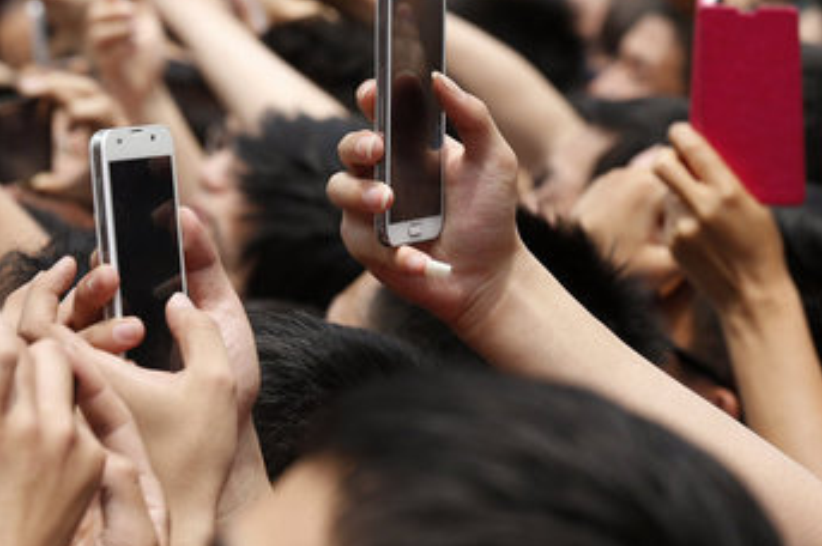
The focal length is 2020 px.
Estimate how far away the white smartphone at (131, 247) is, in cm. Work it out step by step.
Opposite edges: (128, 127), (150, 368)
Real size across the view ≈ 20.9 cm
Size in pixels = √((150 − 128)² + (368 − 127)²) = 242 px
Depth = focal length × real size / size in pixels = 2020 × 20.9 / 242 = 174.5 cm
